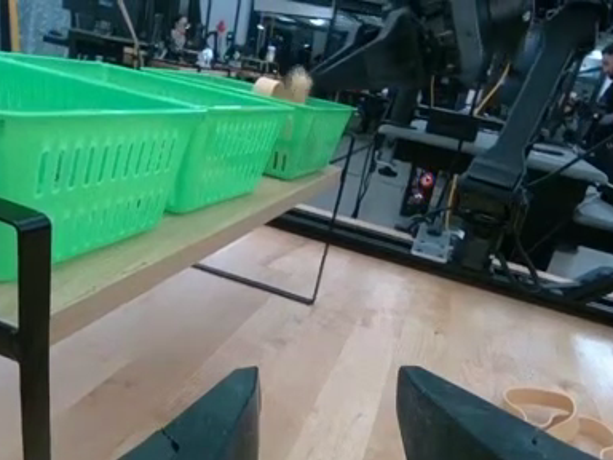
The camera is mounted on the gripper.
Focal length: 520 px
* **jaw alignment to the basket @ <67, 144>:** Left by 3.0 in, then up by 1.7 in.
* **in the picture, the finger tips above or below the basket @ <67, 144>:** Below.
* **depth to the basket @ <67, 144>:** 6.2 in.
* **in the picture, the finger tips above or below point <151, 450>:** Above.
